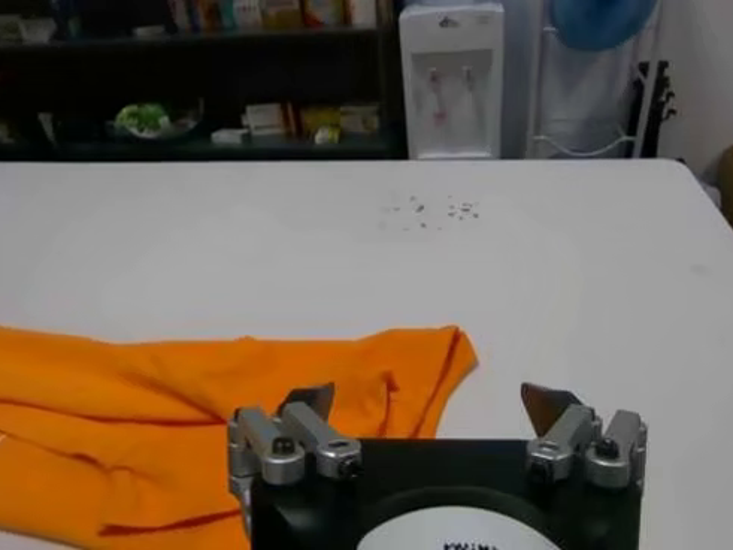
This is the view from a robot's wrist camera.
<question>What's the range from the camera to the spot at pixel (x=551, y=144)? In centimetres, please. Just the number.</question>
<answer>160.2</answer>
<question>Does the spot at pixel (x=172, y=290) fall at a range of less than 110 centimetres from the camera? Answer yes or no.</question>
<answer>yes</answer>
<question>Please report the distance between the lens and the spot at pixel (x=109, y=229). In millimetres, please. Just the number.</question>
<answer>656</answer>
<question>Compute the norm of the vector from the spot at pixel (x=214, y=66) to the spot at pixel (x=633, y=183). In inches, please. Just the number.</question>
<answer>69.9</answer>
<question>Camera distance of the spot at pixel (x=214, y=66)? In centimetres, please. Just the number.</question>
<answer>195.2</answer>
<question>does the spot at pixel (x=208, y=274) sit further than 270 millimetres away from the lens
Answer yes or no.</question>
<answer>yes</answer>
